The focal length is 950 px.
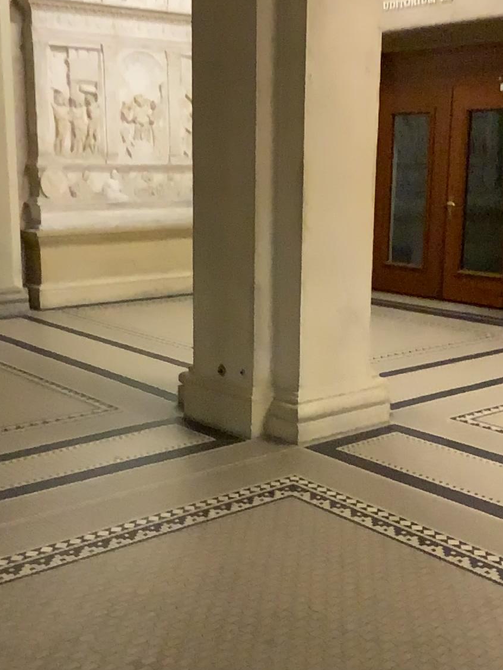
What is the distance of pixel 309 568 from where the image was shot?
3.50 m

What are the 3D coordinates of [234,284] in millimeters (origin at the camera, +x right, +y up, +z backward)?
(-92, 268, -4979)

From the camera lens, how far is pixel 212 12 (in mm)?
4879

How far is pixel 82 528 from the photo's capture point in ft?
12.5

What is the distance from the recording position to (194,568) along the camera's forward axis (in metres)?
3.48

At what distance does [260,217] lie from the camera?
193 inches

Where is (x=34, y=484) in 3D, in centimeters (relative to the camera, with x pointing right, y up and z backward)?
(-99, -68, -428)

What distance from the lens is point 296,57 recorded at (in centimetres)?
479

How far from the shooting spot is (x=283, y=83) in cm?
481

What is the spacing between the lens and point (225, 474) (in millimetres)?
4435

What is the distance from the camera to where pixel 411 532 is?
382cm
